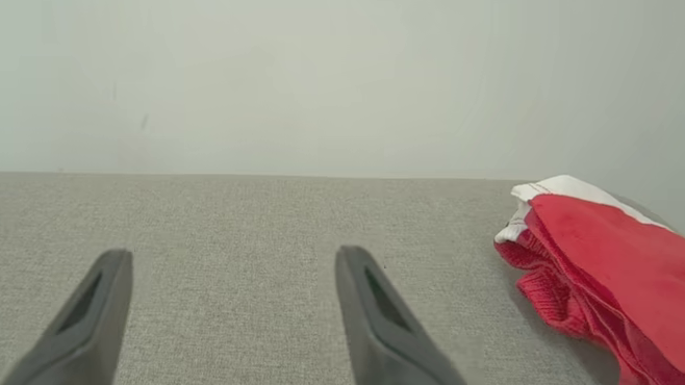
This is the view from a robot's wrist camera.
the spot at pixel (304, 335) camera depth: 26.6 centimetres
the spot at pixel (508, 77) z distance from camera: 64.1 centimetres
lens-to-spot at pixel (553, 125) distance: 67.1 centimetres
camera distance difference the spot at pixel (152, 123) vs the spot at pixel (427, 227): 21.3 centimetres
the spot at pixel (453, 322) distance to camera: 29.2 centimetres
the spot at pixel (410, 290) camera distance: 31.5 centimetres
